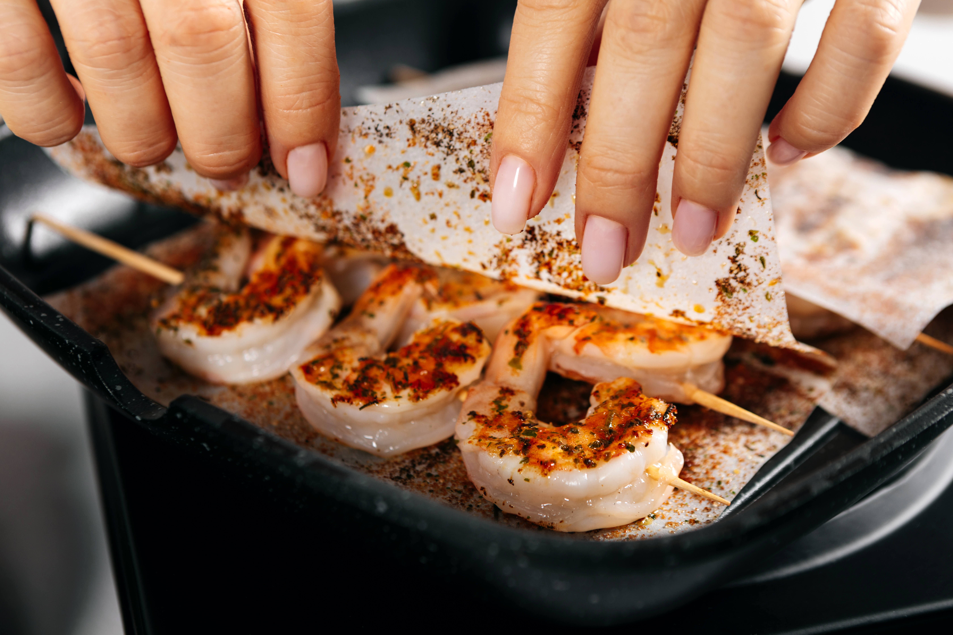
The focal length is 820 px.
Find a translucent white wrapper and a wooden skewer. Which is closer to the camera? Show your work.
Translucent white wrapper: pixel (452, 223), depth: about 17.5 cm
Wooden skewer: pixel (113, 250), depth: about 20.5 cm
Comparison: 17.5 < 20.5
Closer: translucent white wrapper
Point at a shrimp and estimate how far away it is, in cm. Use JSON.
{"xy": [570, 452], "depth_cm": 14.5}
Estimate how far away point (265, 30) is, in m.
0.144
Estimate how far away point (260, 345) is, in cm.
18.4
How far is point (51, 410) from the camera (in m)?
0.225
